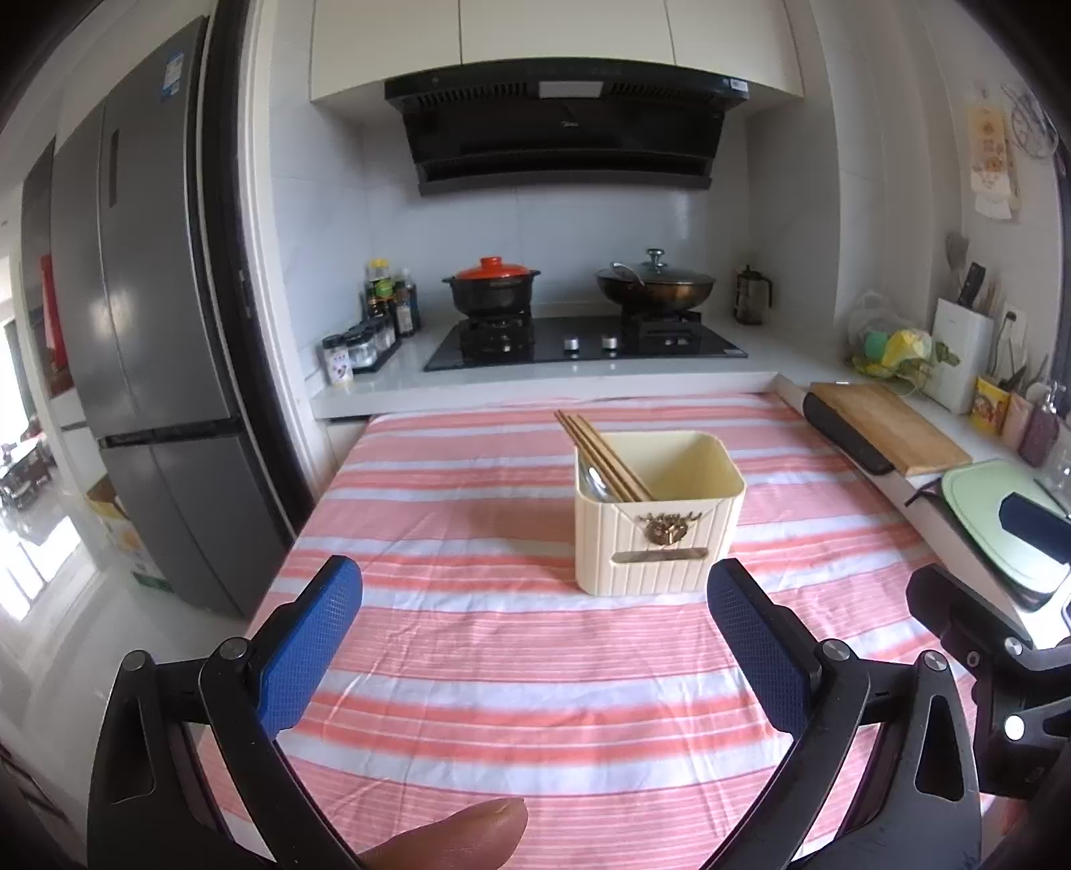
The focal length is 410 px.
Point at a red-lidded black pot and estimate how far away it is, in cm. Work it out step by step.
Location: (496, 288)
Edge pixels: (451, 289), (532, 283)
Apparent size = sqrt((532 - 451)^2 + (289 - 283)^2) = 81 px
Real size: about 19.8 cm
Distance from the camera = focal length * real size / apparent size = 410 * 19.8 / 81 = 100.2 cm
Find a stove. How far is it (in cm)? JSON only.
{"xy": [515, 339], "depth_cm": 98.2}
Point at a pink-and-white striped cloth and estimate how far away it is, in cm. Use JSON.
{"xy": [477, 678], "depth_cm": 32.0}
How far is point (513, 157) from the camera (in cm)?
93.9
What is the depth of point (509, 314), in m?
0.99
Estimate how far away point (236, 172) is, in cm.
48.7
